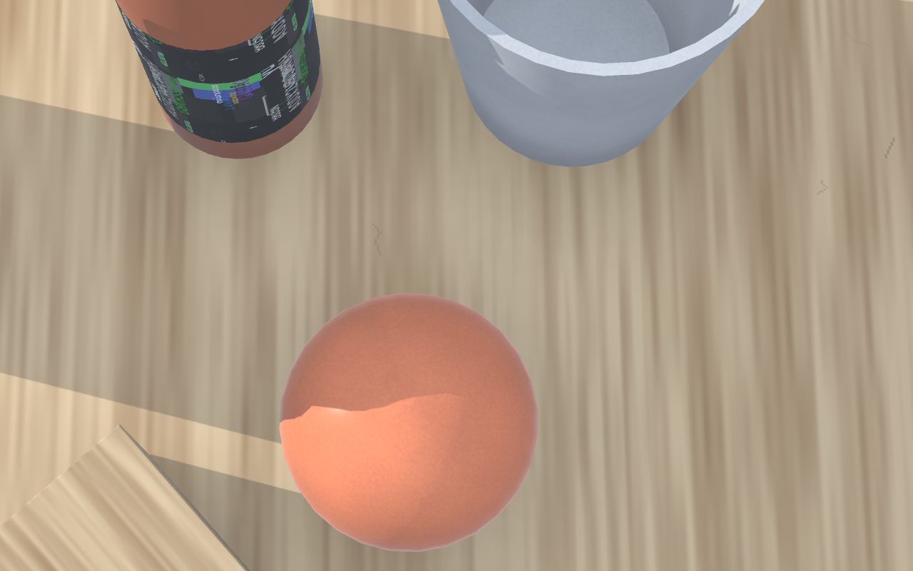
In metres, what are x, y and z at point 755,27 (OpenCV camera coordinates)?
(0.087, -0.075, 0.551)

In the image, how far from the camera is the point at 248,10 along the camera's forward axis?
44.2 centimetres

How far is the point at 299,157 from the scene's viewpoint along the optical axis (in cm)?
54.0

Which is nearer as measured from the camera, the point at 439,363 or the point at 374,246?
the point at 439,363

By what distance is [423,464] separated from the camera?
0.456 metres

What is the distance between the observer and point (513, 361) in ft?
1.563

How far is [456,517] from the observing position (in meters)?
0.467

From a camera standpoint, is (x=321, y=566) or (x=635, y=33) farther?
(x=635, y=33)

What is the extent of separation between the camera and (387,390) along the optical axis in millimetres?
457

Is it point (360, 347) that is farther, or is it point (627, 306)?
point (627, 306)

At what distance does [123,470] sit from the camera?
468mm

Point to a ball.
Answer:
(409,422)

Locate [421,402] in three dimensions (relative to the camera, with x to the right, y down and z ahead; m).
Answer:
(-0.008, 0.028, 0.456)

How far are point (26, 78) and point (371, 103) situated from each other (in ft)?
0.327

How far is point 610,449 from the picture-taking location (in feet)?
1.709

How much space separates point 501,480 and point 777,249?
11.9 cm

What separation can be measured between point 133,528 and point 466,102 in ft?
0.526

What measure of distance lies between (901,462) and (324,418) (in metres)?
0.167
